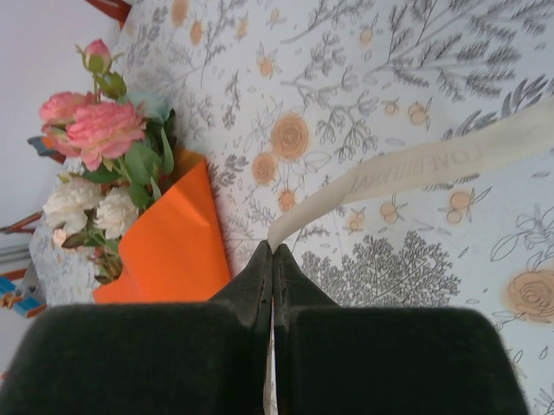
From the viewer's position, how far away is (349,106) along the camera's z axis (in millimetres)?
253

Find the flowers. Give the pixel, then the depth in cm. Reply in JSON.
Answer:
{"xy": [96, 129], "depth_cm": 30.7}

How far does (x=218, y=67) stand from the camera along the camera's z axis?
335 mm

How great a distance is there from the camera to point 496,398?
2.9 centimetres

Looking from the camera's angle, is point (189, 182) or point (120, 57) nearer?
point (189, 182)

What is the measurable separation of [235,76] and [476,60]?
0.205 metres

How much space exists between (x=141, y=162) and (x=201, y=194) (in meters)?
0.071

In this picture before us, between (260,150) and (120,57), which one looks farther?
(120,57)

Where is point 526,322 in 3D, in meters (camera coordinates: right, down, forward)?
(0.147, 0.069, 0.199)

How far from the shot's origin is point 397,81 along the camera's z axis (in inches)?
8.97

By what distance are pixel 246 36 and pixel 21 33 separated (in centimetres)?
29.1

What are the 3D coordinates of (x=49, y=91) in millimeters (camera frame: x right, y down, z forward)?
(-330, -166, 486)

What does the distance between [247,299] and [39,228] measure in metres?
0.890

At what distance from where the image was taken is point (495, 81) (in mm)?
193

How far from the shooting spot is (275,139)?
11.89 inches

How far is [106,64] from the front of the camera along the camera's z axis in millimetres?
358

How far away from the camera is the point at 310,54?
0.268 m

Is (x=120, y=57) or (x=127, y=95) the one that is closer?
(x=127, y=95)

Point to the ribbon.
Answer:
[415,169]
